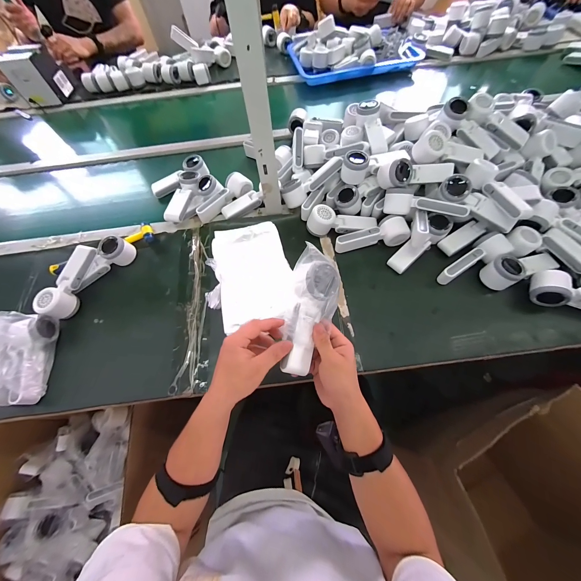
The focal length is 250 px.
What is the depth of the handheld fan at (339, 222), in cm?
59.0
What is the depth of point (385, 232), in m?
0.551
